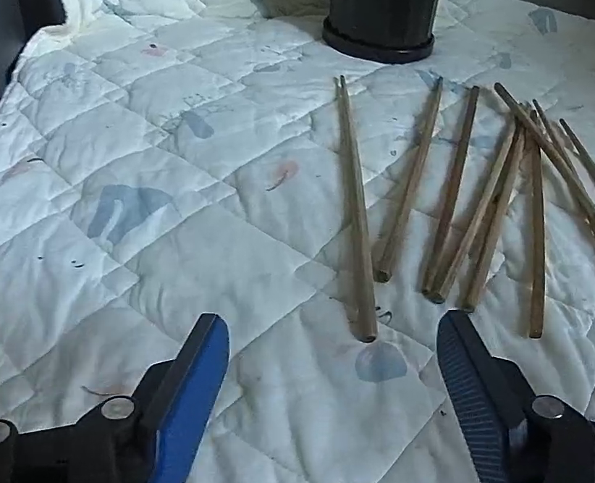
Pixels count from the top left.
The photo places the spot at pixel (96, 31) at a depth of 41.1 centimeters.
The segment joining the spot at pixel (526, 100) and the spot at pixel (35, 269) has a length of 40.6 centimeters.
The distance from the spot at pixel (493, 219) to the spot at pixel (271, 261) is 13.0 centimeters.
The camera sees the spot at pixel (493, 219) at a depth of 24.1 centimeters.
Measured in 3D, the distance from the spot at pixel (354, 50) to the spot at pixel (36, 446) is 39.7 centimeters.
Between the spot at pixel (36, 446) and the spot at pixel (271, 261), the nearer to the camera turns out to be the spot at pixel (36, 446).
